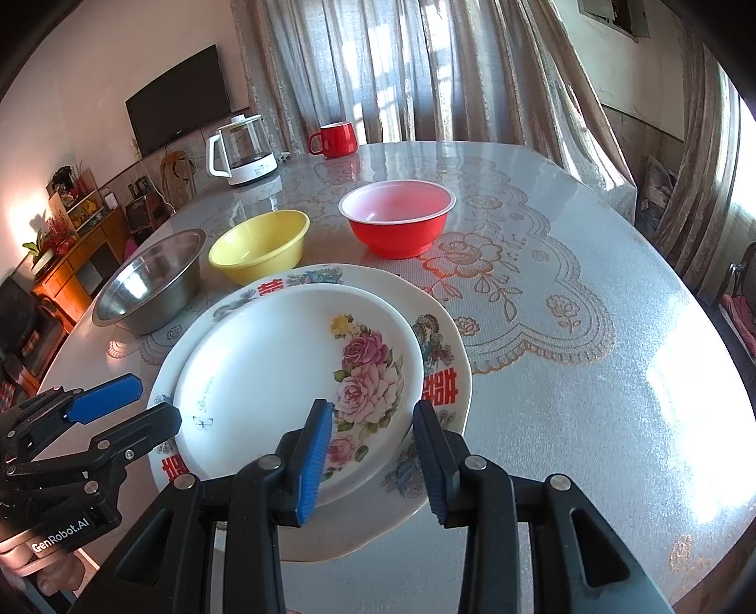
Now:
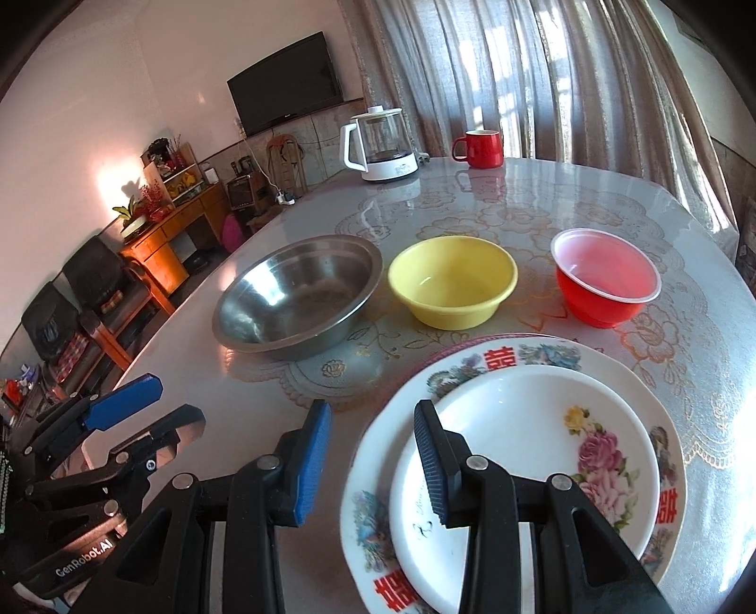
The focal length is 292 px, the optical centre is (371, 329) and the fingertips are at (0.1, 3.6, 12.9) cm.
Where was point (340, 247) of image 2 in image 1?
[182, 240]
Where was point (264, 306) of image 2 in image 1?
[132, 299]
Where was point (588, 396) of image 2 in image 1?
[346, 302]
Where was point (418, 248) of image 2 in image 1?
[239, 227]
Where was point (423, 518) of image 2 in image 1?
[205, 415]
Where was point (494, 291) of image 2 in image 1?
[284, 241]
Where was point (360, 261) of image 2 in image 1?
[195, 247]
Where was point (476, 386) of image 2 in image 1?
[243, 310]
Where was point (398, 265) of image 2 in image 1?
[220, 242]
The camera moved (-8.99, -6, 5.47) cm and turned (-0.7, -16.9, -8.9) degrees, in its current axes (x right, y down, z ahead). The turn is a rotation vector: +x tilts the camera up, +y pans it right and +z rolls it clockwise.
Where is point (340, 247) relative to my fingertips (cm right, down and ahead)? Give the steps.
Same point in image 1: (182, 240)
Lens distortion: too large to triangulate
Estimated depth ≈ 30.9 cm
Right of the camera ≈ -3.4 cm
Down from the camera ≈ -9.0 cm
From the fingertips = (right, down, depth) − fingertips = (-3.4, -9.0, 30.9) − (0.1, 3.6, 12.9) = (-3.5, -12.6, 18.0) cm
Between the fingers? no
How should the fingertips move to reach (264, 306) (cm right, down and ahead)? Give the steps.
Same point in image 1: (132, 299)
Lens distortion: too large to triangulate
Estimated depth ≈ 31.3 cm
Right of the camera ≈ -12.0 cm
Down from the camera ≈ -2.6 cm
From the fingertips = (right, down, depth) − fingertips = (-12.0, -2.6, 31.3) − (0.1, 3.6, 12.9) = (-12.1, -6.2, 18.4) cm
Between the fingers? no
